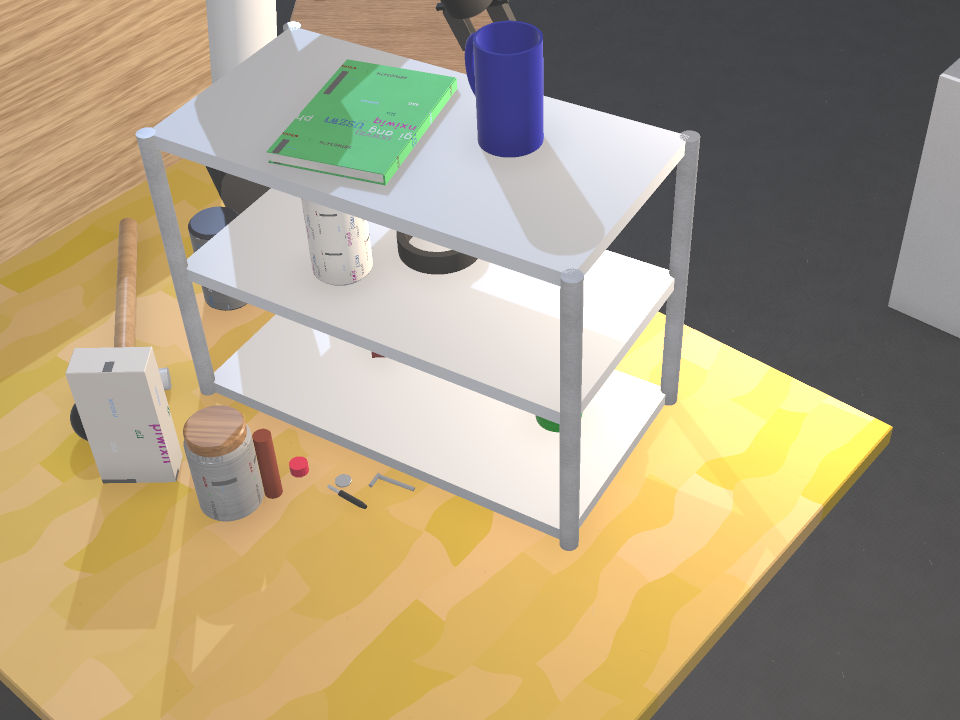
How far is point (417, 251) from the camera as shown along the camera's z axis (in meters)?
1.42

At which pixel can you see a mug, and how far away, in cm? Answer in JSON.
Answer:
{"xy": [507, 87], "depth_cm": 122.9}

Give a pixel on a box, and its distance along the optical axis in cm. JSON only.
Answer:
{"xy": [125, 414], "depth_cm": 140.3}

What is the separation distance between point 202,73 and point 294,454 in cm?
77.0

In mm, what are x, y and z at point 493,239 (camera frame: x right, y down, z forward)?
(12, -108, 1187)

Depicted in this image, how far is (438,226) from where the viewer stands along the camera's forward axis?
1205 mm

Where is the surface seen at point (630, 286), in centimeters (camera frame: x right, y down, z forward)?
(16.0, -7.8, 140.1)

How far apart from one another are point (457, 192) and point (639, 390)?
1.327ft

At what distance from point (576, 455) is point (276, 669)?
36.0 cm

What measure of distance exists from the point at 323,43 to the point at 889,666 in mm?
1282

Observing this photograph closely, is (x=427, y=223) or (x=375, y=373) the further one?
(x=375, y=373)

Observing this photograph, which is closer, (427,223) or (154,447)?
(427,223)

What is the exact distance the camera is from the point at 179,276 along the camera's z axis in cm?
145.4

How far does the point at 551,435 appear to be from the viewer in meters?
1.48

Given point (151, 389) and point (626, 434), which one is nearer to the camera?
point (151, 389)

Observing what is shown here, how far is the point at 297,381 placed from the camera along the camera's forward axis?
1565mm

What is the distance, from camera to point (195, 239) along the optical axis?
161.9 cm

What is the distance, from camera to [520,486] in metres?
1.43

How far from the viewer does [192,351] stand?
153.1 centimetres
